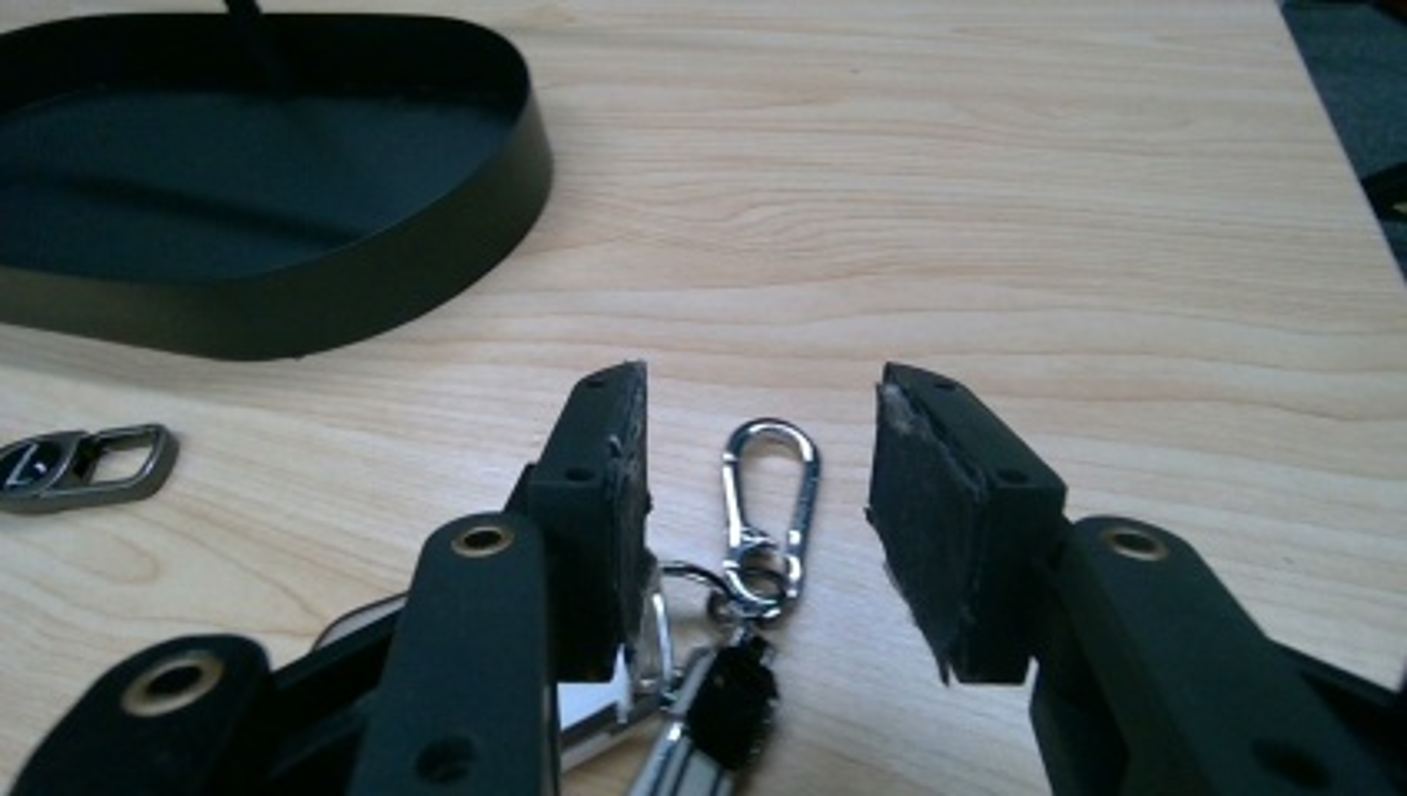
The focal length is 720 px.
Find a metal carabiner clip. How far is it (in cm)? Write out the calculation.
Location: (764, 565)
Edges: (728, 519), (811, 519)
Apparent size = 811 - 728 = 83 px
True size: about 1.8 cm
Distance from the camera = focal length * true size / apparent size = 720 * 1.8 / 83 = 15.6 cm
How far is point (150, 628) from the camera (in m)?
0.155
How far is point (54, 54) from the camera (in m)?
0.320
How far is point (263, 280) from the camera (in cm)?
18.5
